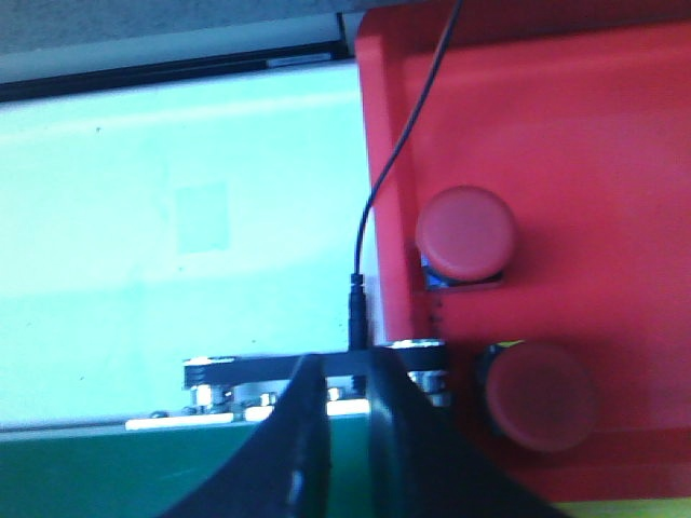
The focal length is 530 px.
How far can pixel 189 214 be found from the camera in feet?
1.00

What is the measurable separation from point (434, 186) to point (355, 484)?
0.16 meters

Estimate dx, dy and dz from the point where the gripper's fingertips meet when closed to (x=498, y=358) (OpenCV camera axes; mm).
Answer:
(55, 10, 81)

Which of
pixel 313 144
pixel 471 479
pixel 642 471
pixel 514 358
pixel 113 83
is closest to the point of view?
pixel 471 479

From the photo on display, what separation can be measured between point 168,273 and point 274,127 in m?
0.10

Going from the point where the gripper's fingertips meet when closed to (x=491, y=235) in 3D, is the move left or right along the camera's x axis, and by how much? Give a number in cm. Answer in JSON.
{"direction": "right", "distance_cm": 5.4}

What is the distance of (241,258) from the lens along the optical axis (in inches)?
11.63

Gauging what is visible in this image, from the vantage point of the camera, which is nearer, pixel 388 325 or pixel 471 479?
pixel 471 479

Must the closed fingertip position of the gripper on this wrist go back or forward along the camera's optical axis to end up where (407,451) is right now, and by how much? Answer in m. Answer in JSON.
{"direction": "back", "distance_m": 0.042}

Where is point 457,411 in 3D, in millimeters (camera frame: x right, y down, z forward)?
(56, 80, 260)

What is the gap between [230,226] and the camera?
301mm

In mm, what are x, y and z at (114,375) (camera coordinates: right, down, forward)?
(-122, 69, 288)

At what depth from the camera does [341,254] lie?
28.8 centimetres

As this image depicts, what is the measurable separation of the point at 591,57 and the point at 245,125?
0.648 feet

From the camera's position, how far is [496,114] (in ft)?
0.96

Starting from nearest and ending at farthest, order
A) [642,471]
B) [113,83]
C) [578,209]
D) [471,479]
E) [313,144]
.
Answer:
[471,479] < [642,471] < [578,209] < [313,144] < [113,83]

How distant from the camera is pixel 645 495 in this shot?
0.22 m

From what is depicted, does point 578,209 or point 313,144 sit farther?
point 313,144

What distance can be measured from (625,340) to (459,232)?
11.9 centimetres

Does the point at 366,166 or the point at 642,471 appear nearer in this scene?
the point at 642,471

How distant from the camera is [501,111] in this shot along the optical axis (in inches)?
11.55

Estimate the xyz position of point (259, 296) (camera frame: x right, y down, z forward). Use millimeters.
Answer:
(-45, 27, 289)

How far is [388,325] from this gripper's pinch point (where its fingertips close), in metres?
0.13

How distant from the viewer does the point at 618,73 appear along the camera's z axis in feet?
0.95

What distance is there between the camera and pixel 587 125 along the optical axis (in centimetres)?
28.6

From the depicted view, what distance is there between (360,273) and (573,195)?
11.9 centimetres

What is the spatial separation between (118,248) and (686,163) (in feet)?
1.01
